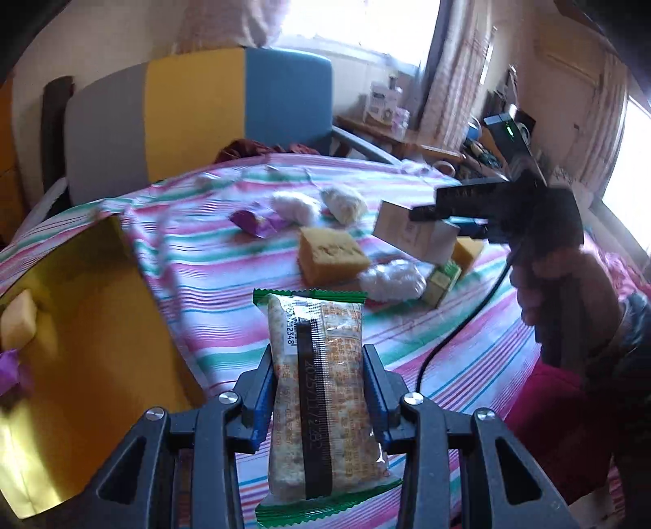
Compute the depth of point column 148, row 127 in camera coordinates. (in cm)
It's about 59.1 centimeters away.

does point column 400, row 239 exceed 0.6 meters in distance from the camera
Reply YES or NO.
NO.

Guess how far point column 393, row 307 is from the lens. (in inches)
Depth: 10.3 inches.

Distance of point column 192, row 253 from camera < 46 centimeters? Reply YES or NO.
YES.

